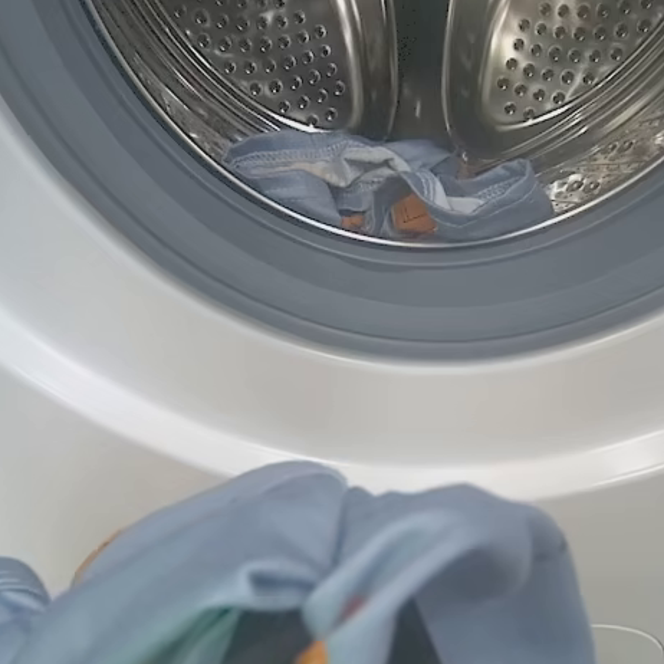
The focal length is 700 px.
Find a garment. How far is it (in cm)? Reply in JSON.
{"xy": [487, 209], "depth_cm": 31.7}
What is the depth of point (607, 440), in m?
0.323
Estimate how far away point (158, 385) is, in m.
0.310
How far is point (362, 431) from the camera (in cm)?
32.9
